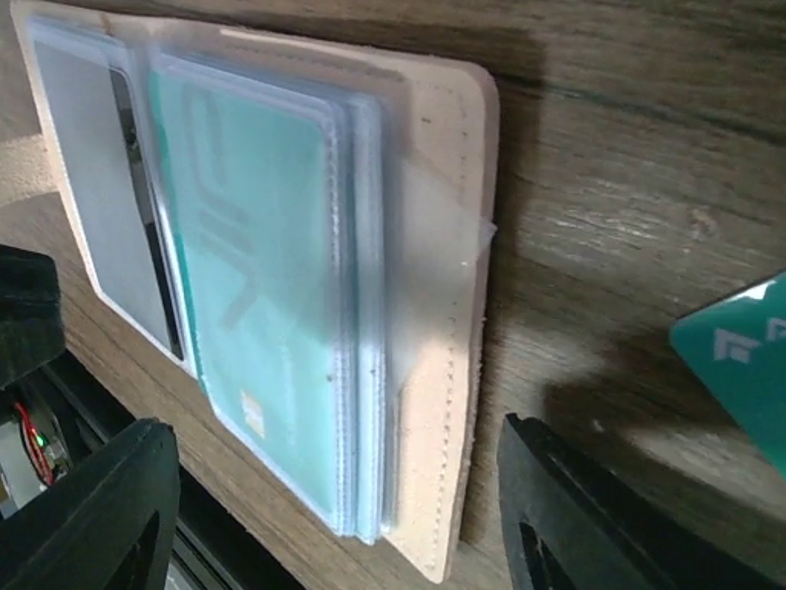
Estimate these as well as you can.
> Please report the distance between the fingertips and the teal card at pixel <751, 345>.
5.9 cm
